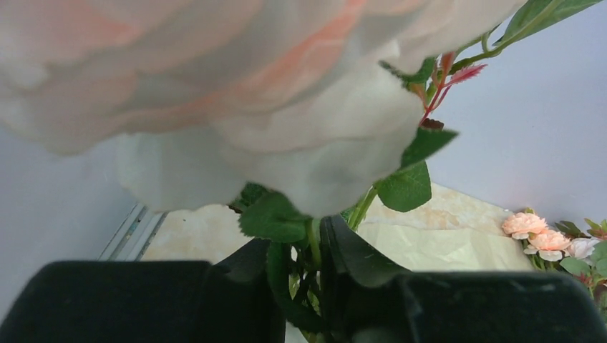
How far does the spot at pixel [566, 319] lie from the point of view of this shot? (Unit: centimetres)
3 centimetres
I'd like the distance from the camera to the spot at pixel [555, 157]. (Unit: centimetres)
54 centimetres
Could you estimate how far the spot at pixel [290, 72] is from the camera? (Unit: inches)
2 inches
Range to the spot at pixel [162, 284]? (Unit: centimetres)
3 centimetres
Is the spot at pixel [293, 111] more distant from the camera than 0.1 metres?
nope
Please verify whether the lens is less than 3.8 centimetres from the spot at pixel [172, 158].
nope
